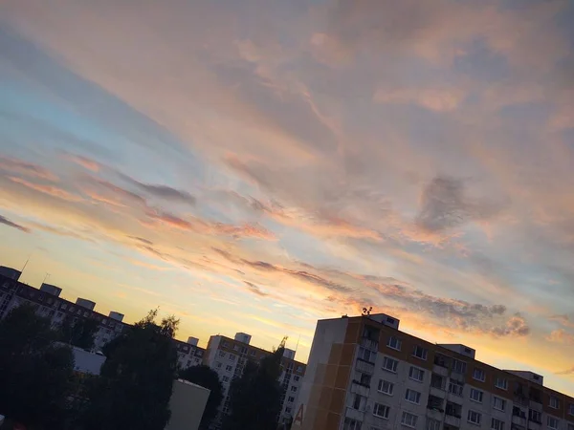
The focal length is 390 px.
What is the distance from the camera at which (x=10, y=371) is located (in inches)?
1957

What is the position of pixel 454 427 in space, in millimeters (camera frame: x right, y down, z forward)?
(24937, 31616, 57344)

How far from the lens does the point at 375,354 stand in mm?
56125

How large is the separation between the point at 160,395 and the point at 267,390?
69.7ft

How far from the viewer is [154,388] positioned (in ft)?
174

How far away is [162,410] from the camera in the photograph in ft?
175

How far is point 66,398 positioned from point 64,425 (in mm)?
3307

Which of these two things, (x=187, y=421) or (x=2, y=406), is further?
(x=187, y=421)

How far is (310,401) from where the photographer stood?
58531 mm

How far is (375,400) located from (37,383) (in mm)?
45223

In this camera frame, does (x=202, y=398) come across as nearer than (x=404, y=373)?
No

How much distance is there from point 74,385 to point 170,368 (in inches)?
516

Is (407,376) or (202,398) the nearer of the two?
(407,376)

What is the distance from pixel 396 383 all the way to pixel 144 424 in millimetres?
35149

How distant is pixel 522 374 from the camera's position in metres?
71.7

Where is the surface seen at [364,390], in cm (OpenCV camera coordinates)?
(1072, 2444, 5375)

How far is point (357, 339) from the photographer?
5612 centimetres

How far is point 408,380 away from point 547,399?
30.0 meters

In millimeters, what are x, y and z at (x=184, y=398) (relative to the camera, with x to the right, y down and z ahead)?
(-17581, 31482, 66000)

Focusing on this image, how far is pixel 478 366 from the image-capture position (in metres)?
61.7

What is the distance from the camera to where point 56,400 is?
51.7 m
